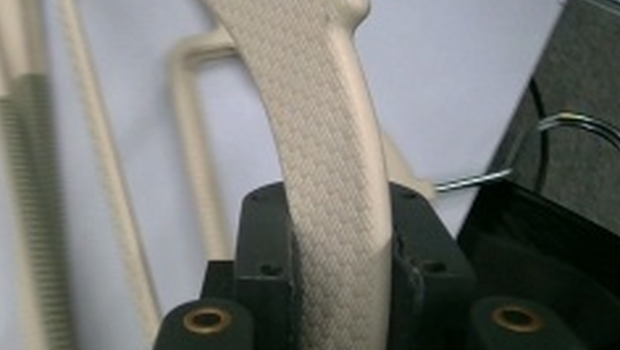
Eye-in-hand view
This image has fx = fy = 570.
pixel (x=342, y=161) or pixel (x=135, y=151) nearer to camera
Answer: pixel (x=342, y=161)
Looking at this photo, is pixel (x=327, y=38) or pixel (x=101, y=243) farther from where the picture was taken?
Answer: pixel (x=101, y=243)
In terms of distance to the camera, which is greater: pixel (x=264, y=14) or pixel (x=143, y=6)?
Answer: pixel (x=143, y=6)
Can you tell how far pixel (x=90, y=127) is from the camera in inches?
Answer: 7.7
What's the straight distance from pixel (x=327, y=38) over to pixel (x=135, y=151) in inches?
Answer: 4.9
